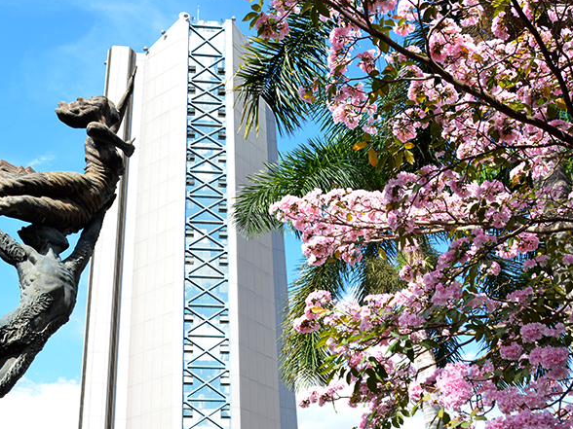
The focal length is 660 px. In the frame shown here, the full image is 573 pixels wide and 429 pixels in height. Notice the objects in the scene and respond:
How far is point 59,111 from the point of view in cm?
646

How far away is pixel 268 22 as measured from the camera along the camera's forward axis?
4186 millimetres

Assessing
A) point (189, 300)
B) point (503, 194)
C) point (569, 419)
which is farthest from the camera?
point (189, 300)

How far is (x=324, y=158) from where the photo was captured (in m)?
12.6

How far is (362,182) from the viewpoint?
39.9ft

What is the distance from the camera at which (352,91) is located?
15.5ft

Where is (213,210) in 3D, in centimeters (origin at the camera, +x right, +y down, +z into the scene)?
(-410, -22, 3659)

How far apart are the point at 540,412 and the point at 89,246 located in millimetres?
4118

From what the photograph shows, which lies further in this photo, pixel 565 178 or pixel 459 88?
pixel 565 178

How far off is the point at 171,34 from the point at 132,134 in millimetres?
7104

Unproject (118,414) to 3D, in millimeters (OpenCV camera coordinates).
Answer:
(-8446, 10075, 32388)

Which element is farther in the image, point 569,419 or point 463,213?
point 463,213

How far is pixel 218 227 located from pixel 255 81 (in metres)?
27.5

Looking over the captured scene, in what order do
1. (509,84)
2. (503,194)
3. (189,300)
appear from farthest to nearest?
(189,300) → (503,194) → (509,84)

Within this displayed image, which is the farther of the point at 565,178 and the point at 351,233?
the point at 565,178

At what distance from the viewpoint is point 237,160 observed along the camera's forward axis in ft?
125

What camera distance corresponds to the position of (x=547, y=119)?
404cm

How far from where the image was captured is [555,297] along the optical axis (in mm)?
4669

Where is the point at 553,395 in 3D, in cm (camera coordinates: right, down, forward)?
(153, 104, 392)

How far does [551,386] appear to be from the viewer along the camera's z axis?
4.00m

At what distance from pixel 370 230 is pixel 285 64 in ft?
13.1

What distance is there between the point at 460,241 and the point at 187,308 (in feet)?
97.8

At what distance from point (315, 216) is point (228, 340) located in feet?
93.6
